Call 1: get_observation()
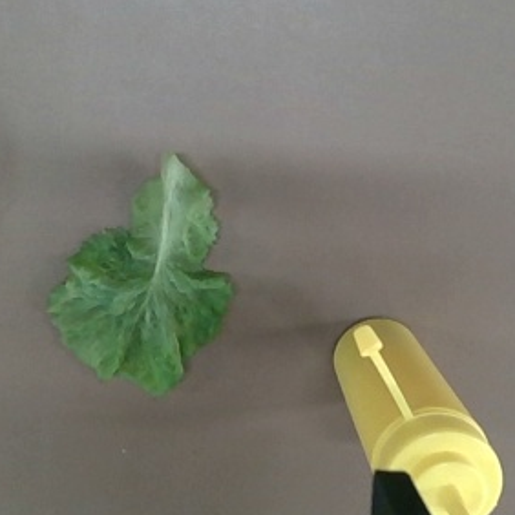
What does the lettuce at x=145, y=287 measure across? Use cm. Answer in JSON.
{"value_cm": 14.0}
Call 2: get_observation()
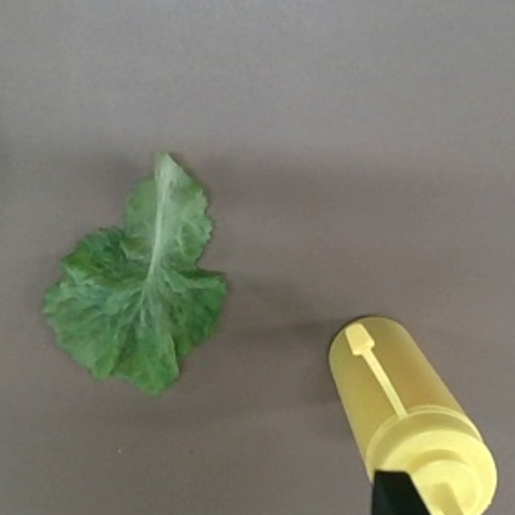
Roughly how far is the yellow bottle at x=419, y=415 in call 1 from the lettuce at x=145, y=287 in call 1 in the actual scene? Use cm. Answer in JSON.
{"value_cm": 20.2}
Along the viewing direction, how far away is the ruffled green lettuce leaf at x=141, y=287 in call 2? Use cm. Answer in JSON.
{"value_cm": 48.3}
